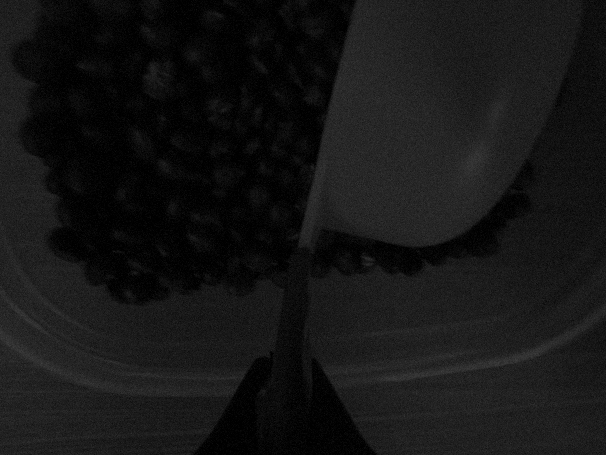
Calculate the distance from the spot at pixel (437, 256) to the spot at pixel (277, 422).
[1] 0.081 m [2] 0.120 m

[1] 0.081 m

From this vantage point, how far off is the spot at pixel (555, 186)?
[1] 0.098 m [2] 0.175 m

[2] 0.175 m

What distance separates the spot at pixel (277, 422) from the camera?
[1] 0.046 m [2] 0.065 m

[2] 0.065 m

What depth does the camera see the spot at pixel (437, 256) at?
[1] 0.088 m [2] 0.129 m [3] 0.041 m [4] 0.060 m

[2] 0.129 m

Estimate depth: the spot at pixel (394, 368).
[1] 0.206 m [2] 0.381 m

[1] 0.206 m

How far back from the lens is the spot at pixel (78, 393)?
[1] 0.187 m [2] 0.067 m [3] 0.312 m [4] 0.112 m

[1] 0.187 m

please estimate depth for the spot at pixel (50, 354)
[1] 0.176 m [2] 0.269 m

[1] 0.176 m

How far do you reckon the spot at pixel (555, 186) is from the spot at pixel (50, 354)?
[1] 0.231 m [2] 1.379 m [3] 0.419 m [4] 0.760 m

[1] 0.231 m

